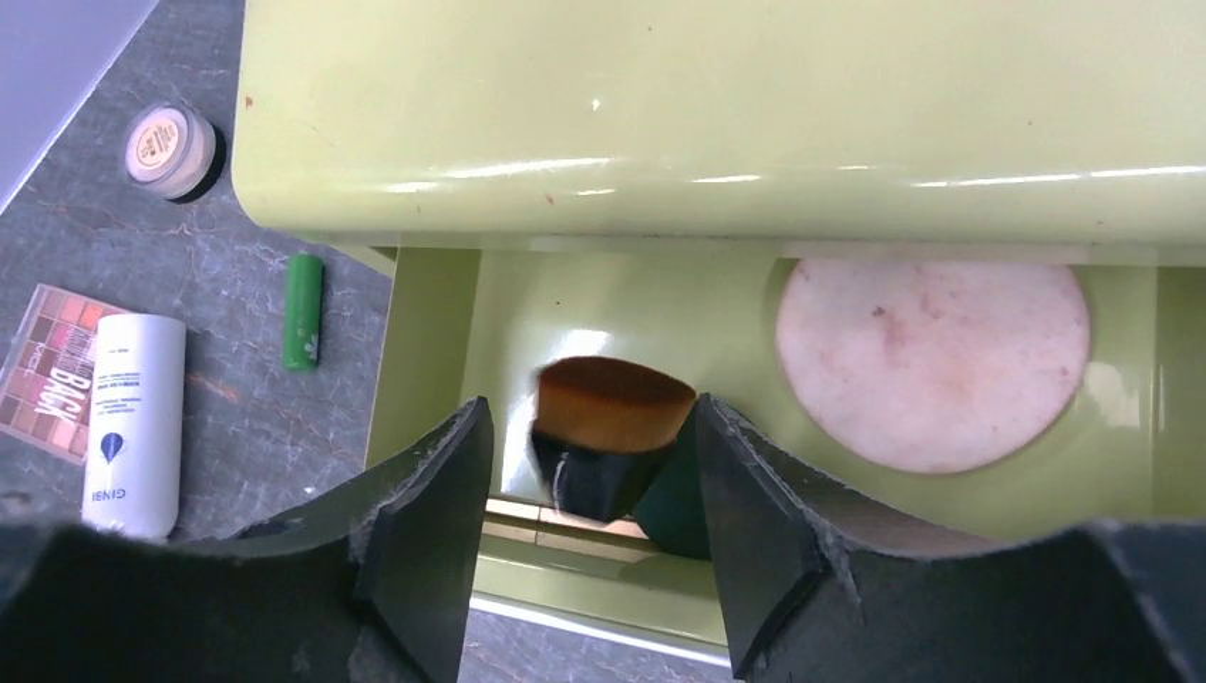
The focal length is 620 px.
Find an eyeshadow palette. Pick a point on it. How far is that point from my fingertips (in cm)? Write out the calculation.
Where the fingertips would meet: at (593, 412), depth ≈ 15.0 cm
Eyeshadow palette: at (51, 355), depth ≈ 41.1 cm
Forward = object depth − fingertip depth = 41.1 − 15.0 = 26.1 cm
Right of the fingertips ≈ -36.8 cm
Down from the fingertips ≈ -0.9 cm
Straight-line distance = √(forward² + right² + down²) = √(26.1² + (-36.8)² + (-0.9)²) = 45.1 cm
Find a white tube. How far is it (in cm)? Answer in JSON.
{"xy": [131, 466], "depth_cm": 33.7}
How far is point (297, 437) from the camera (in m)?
0.355
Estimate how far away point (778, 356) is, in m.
0.202
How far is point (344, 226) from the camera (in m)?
0.163
